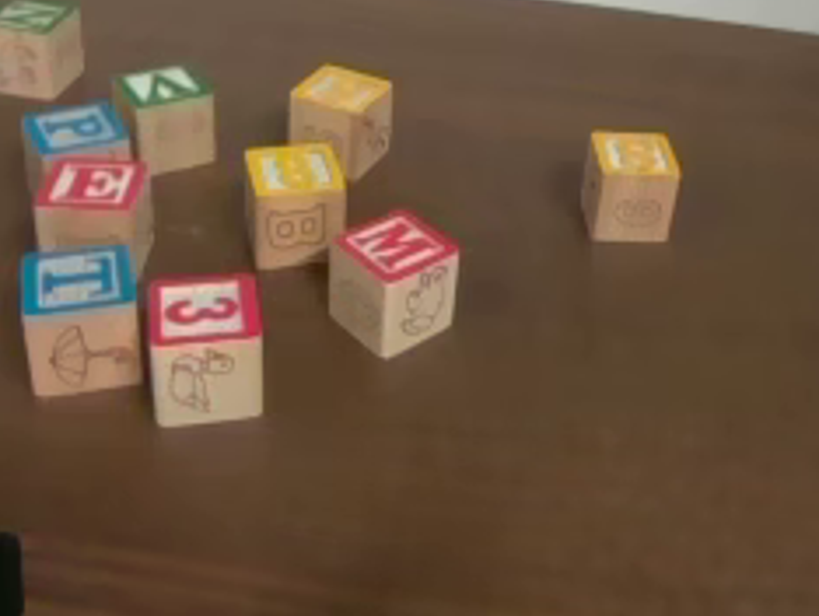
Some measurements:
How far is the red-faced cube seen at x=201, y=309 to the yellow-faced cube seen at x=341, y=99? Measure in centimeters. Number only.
13.2

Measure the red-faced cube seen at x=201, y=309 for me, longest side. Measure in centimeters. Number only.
4.1

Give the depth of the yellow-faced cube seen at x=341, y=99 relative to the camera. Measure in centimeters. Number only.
43.9

